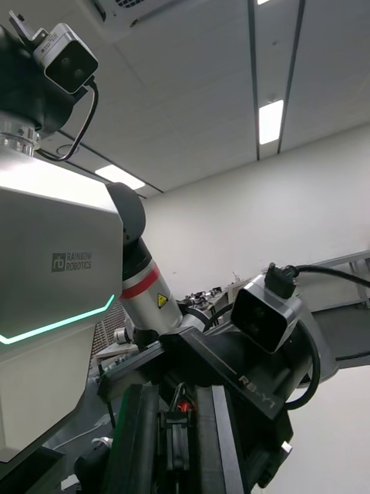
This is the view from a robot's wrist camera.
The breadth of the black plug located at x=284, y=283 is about 2.0 cm.
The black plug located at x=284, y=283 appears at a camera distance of 20.6 cm.
